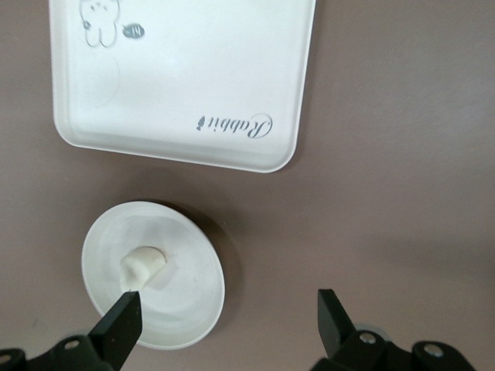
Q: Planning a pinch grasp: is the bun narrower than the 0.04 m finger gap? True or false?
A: false
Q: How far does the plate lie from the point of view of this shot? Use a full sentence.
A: The plate sits 0.391 m from the camera.
